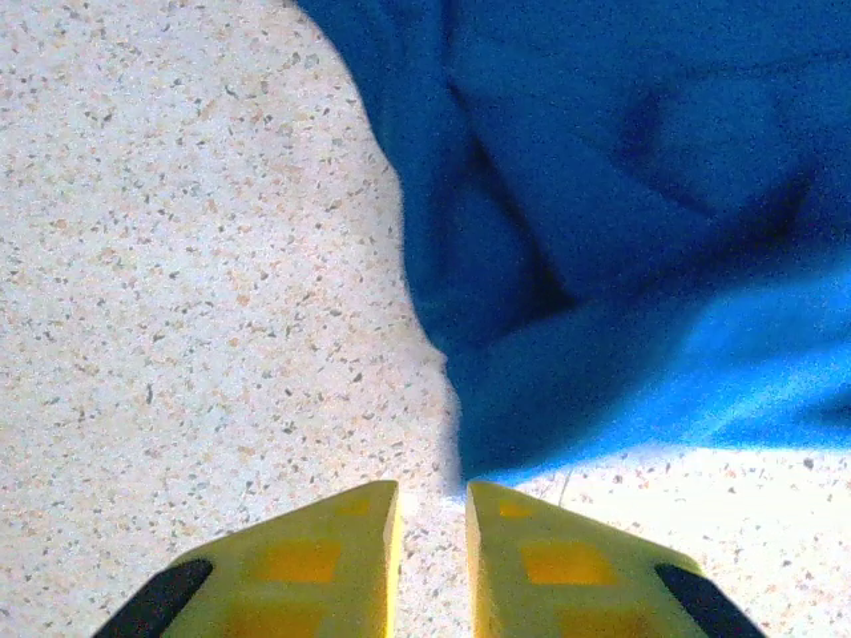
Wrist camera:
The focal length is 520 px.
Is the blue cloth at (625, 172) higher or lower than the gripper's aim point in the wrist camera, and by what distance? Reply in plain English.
Moving 0.038 m up aligns it.
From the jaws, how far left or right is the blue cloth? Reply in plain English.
Around 0.063 m right.
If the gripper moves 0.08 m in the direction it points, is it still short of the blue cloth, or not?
Yes.
